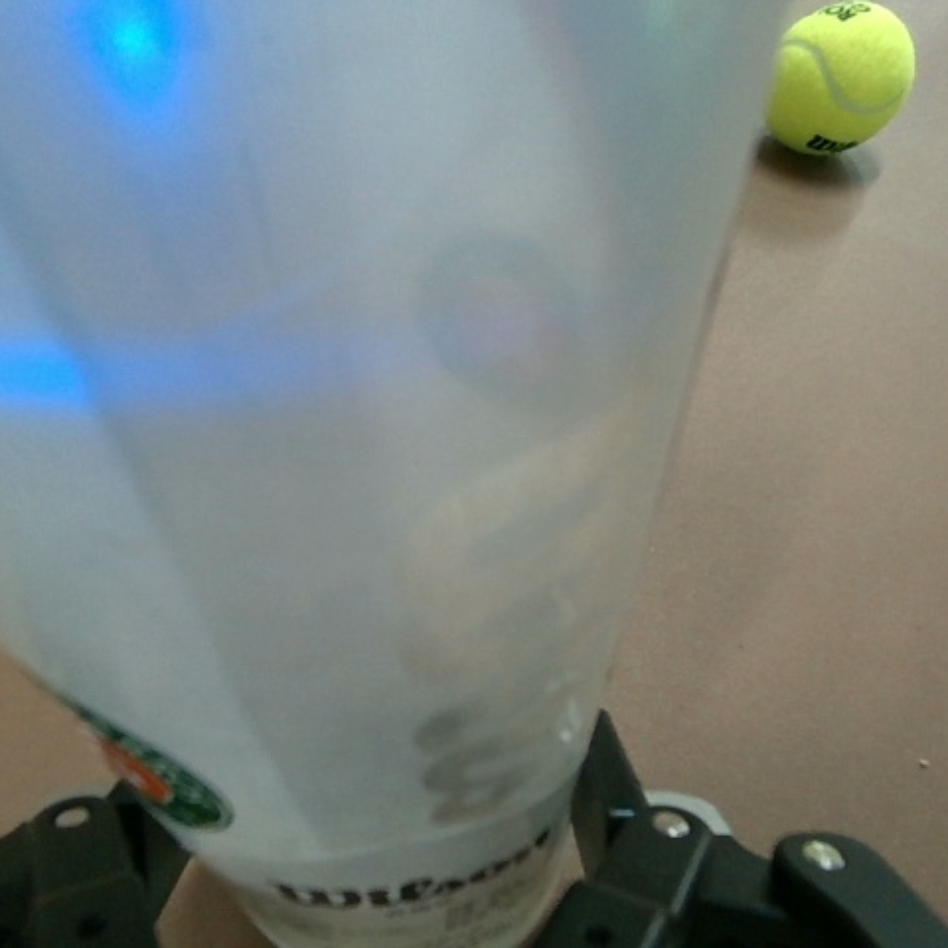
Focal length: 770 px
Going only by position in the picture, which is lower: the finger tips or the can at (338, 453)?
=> the finger tips
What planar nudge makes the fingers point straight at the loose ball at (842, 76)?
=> 195 mm to the right, then 233 mm up
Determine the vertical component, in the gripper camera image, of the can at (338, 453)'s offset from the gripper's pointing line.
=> 74 mm up
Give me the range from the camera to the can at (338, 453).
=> 57 mm
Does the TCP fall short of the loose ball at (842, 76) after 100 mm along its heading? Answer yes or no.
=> yes
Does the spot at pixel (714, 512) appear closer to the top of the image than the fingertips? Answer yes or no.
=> yes
